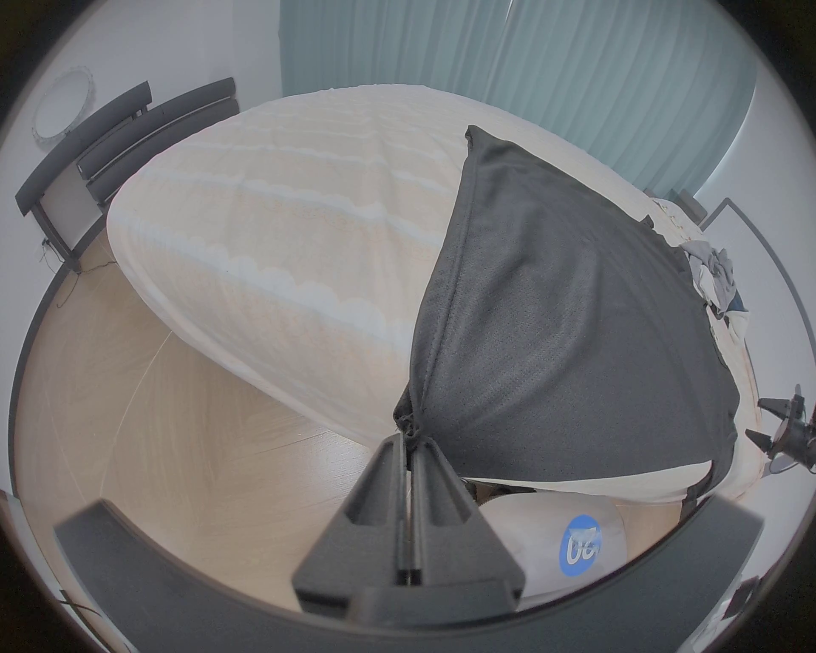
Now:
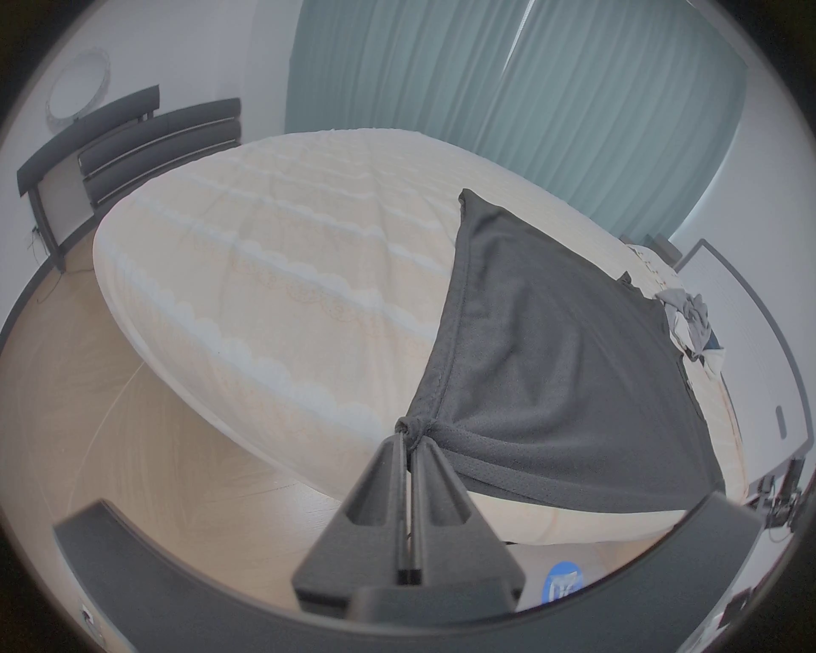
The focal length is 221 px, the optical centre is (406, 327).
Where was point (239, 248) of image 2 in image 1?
[245, 187]
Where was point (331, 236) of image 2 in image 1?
[334, 168]
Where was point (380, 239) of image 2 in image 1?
[383, 167]
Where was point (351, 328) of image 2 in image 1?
[354, 236]
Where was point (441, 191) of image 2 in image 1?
[446, 130]
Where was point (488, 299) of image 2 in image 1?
[497, 214]
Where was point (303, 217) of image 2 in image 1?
[306, 156]
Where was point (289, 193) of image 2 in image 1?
[291, 140]
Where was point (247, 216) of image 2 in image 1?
[252, 163]
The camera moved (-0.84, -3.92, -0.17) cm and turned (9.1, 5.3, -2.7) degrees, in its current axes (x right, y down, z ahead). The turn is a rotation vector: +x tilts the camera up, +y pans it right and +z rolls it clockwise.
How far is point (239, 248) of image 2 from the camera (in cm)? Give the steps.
Match in image 1: (245, 187)
Lens distortion: too large to triangulate
Estimated depth ≈ 15.2 cm
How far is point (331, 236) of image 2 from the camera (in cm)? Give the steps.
Match in image 1: (334, 168)
Lens distortion: too large to triangulate
Estimated depth ≈ 18.8 cm
